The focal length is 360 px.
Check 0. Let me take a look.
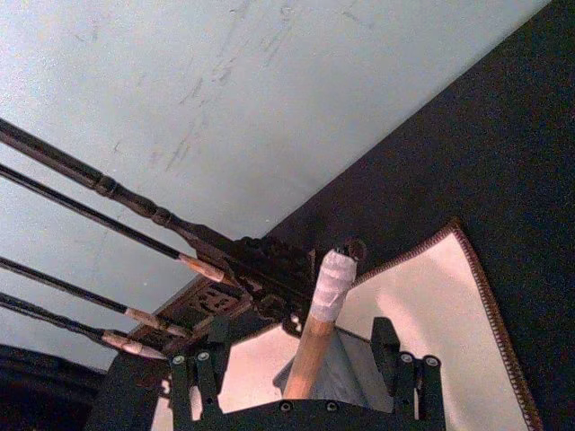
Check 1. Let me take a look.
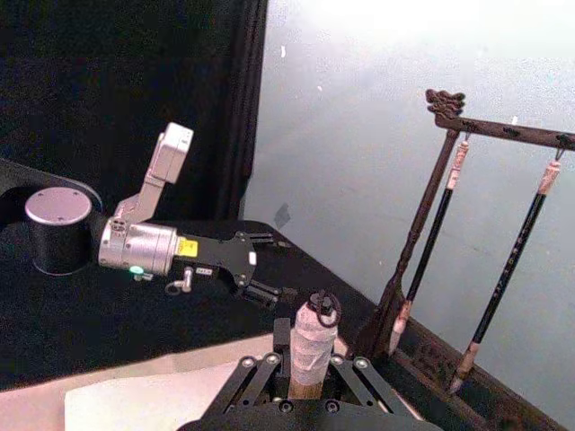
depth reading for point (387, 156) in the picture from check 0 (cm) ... 35.1
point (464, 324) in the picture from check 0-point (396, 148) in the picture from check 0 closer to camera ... point (464, 324) in the picture from check 0
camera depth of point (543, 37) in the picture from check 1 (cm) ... 44.4
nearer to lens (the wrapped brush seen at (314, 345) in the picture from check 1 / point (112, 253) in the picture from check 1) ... wrapped brush seen at (314, 345) in the picture from check 1
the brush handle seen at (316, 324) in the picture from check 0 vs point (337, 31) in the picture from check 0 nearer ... brush handle seen at (316, 324) in the picture from check 0
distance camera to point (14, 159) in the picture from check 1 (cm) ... 84.2
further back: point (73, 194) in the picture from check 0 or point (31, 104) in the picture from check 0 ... point (73, 194) in the picture from check 0
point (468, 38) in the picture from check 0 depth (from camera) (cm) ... 30.3
